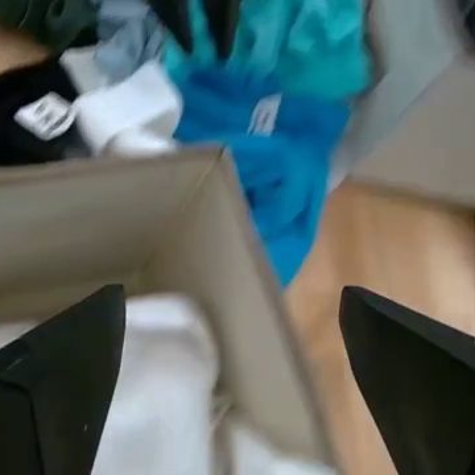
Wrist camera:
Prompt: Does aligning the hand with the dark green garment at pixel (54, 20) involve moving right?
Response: no

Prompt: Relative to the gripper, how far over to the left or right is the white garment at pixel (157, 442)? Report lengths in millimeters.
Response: 30 mm to the left

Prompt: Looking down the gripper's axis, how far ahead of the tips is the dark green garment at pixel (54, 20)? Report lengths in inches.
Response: around 15 in

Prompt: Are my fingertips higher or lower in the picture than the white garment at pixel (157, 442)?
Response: higher

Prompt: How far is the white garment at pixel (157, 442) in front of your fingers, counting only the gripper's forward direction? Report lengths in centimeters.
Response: around 8 cm

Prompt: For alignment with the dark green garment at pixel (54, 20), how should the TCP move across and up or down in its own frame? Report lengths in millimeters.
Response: 151 mm to the left; 108 mm up

